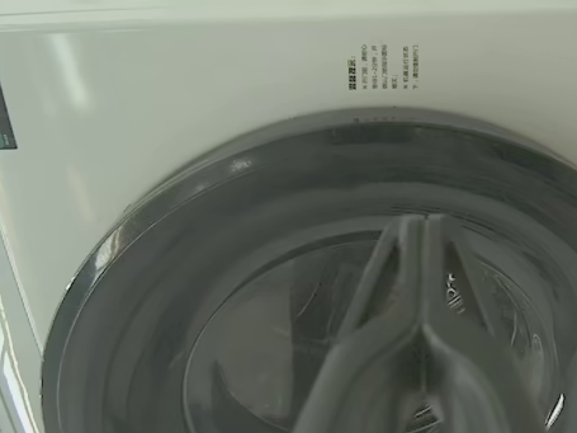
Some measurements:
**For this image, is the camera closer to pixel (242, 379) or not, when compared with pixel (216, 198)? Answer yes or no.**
No.

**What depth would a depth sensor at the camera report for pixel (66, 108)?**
I'd say 44.5 centimeters.

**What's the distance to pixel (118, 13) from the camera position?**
45.3 centimeters or so.

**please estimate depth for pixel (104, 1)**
About 51.2 centimeters from the camera.

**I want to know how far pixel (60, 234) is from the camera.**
Roughly 47.8 centimeters.

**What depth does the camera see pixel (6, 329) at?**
Depth: 51.6 centimeters.

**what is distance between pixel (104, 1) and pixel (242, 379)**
Approximately 31.3 centimeters.

